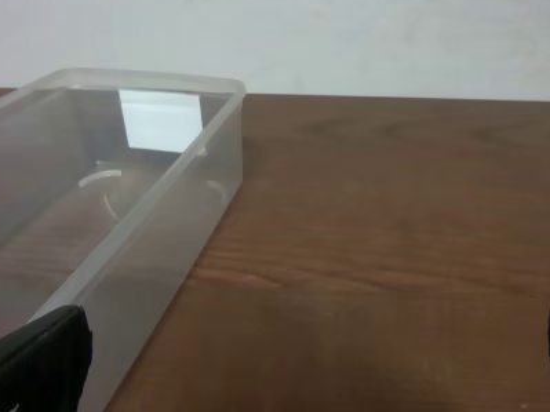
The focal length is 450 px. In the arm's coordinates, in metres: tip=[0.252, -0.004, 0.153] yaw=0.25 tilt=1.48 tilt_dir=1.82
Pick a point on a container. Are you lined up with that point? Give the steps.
Container: pixel (62, 193)
Where the gripper would land if lowered vertically: below the image
Offset right in the image: about -0.244 m
Offset up in the image: about 0.271 m
Image right, in the arm's axes = (cos(yaw), sin(yaw)) = (cos(0.25), sin(0.25)) = (0.969, 0.247)
Image up, in the arm's axes = (-sin(yaw), cos(yaw)) = (-0.247, 0.969)
Move = offset right * image right + offset up * image up = -0.244 * (0.969, 0.247) + 0.271 * (-0.247, 0.969) = (-0.303, 0.202) m
Goal = tip + move = (0.252, -0.004) + (-0.303, 0.202) = (-0.051, 0.198) m
Distance to move = sqrt((-0.303)^2 + 0.202^2) = 0.364 m
Lined up (within 0.02 m)? 0.364 >= 0.02, so no
